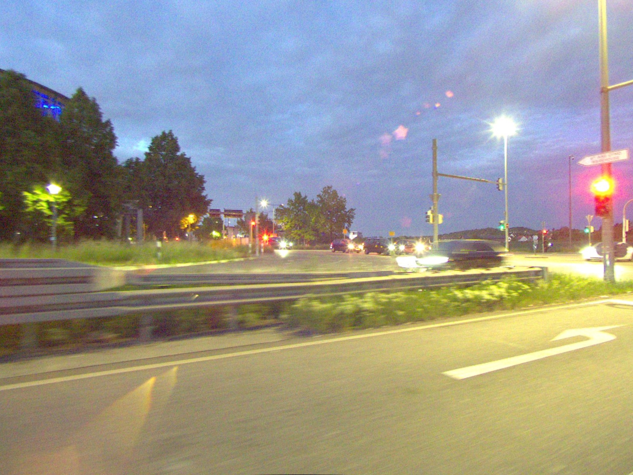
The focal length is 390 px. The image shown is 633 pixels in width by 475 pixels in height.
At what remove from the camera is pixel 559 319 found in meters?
7.69

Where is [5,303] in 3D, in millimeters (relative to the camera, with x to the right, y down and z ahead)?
(-3540, 719, 4300)

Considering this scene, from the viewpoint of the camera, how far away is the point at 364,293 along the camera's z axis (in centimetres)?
729

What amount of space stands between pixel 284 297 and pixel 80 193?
79.8 feet

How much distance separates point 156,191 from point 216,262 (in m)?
24.5

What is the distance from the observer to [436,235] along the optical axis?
27.0 m

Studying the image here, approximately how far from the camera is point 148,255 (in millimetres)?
18054

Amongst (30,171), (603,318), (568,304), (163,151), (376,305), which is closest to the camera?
(376,305)

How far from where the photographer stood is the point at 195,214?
41164mm

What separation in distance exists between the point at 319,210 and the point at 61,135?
47.7m

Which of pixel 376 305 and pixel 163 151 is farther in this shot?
pixel 163 151

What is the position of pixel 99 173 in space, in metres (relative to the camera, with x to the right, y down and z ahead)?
(-16.79, -4.77, 29.58)

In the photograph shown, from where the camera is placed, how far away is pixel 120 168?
27935 mm

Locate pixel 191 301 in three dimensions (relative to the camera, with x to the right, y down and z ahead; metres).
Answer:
(-1.83, 0.90, 5.62)

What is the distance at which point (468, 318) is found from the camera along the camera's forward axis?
762 centimetres

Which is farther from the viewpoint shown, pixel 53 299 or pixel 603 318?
pixel 603 318

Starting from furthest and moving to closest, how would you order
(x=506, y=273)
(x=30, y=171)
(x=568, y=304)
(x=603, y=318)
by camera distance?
1. (x=30, y=171)
2. (x=506, y=273)
3. (x=568, y=304)
4. (x=603, y=318)

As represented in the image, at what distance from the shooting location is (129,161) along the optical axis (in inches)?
1291

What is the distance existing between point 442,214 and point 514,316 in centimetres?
1987

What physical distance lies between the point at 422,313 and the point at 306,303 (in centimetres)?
238

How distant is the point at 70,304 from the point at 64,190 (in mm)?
22540

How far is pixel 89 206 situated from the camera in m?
27.7

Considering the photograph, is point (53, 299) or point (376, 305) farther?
point (376, 305)
